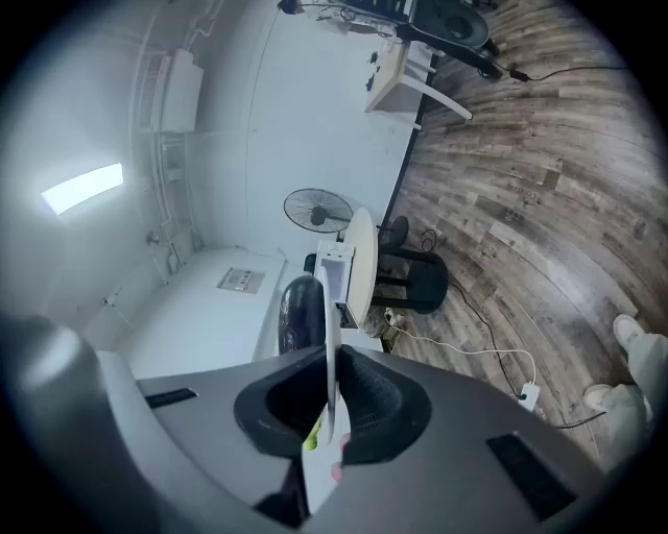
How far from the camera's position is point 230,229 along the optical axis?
2.261 m

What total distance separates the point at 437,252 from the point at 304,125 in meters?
2.093

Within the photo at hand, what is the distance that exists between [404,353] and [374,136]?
258.3cm

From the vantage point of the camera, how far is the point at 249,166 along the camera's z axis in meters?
1.766

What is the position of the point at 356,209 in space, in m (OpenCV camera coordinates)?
(0.284, -0.840, 2.190)

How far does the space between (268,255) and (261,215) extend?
678 millimetres

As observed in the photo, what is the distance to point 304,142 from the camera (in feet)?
5.451

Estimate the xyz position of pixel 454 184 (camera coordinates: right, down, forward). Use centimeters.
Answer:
(100.7, -71.2, 107.3)

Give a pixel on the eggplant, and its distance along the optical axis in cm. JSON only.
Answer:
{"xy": [302, 313], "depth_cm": 12.6}

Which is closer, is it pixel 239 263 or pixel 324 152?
pixel 324 152

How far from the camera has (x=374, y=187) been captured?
2.023 m

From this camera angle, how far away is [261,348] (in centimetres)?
143.3

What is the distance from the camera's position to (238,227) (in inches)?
88.95

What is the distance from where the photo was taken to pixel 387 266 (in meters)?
2.118

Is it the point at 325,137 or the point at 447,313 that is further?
the point at 325,137

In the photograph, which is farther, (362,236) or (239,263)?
(239,263)

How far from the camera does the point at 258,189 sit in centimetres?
195.7

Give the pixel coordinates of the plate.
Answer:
(331, 344)

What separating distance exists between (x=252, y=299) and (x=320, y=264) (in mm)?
1208
